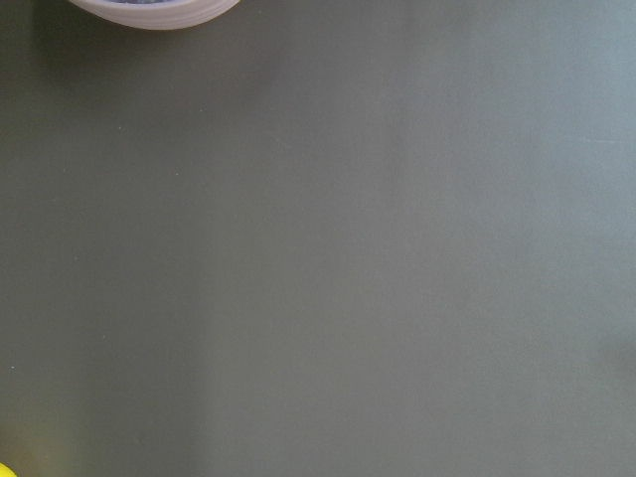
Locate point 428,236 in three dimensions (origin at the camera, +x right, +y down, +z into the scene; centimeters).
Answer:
(9.1, -0.1, 38.1)

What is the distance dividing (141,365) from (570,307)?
35.5cm

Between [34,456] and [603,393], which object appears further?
[603,393]

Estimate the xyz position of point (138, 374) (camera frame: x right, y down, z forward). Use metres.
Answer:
(-0.140, 0.106, 0.356)

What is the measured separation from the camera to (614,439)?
38.9 centimetres

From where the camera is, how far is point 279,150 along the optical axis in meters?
0.372

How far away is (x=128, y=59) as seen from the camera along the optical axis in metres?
0.364

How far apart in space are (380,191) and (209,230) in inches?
5.59

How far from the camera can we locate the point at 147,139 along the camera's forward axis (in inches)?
14.30

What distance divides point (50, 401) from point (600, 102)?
51.4 cm

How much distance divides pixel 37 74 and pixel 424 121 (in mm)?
311

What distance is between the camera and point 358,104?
37.9cm

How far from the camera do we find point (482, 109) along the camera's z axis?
389 millimetres

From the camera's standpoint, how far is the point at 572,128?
0.396 m

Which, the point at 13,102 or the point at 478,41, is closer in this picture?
the point at 13,102

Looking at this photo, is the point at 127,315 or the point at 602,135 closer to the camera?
the point at 127,315

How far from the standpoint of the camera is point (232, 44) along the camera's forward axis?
0.372 metres

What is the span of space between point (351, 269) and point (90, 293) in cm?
20.4

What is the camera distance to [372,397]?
1.221 feet

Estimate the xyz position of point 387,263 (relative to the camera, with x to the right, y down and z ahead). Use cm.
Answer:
(5.6, 2.2, 37.7)

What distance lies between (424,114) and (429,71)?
0.123ft
